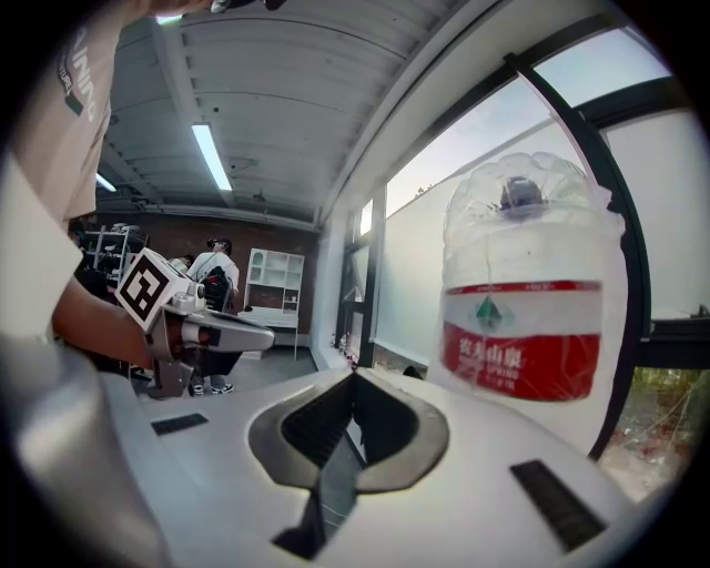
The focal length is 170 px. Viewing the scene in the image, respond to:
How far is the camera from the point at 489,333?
0.413 ft

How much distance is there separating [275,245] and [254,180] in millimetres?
1314

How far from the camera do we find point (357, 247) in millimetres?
2338

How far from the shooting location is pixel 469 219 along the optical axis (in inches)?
6.48

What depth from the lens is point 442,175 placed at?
1.022 m

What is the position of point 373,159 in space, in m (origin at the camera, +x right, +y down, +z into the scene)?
(0.174, -1.351, 1.540)

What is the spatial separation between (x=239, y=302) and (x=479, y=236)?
3673mm

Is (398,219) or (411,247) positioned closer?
(411,247)

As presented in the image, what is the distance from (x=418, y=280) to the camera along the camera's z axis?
1184mm

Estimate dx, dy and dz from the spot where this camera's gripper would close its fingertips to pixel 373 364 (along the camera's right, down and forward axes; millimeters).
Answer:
(172, 743, 1502)

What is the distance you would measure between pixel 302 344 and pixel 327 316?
128.9 centimetres

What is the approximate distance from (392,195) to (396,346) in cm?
153.0

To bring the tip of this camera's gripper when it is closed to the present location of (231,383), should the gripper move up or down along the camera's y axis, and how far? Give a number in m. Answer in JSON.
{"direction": "down", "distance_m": 1.125}

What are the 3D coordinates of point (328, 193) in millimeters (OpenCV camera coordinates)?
(-490, -1618, 2706)

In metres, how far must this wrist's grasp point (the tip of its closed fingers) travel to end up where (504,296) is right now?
0.141

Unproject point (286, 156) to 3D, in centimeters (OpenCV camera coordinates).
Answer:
(-93.9, -172.8, 183.2)

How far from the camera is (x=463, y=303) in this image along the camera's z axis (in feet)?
0.535

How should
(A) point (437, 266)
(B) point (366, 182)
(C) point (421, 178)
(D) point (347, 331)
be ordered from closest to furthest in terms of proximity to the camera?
(A) point (437, 266) < (C) point (421, 178) < (B) point (366, 182) < (D) point (347, 331)

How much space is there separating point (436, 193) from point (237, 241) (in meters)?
3.517

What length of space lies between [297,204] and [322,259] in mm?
1278

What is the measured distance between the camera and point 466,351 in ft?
0.486

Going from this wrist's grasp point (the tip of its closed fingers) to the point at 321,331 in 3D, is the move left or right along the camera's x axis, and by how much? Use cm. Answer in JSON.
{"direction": "left", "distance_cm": 53.0}

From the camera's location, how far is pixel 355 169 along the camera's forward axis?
177.8 centimetres

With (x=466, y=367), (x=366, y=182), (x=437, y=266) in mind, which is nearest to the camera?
(x=466, y=367)

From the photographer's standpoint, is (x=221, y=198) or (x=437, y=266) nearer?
(x=437, y=266)

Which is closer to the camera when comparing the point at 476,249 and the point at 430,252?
the point at 476,249

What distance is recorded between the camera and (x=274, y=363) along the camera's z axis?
2.451 m
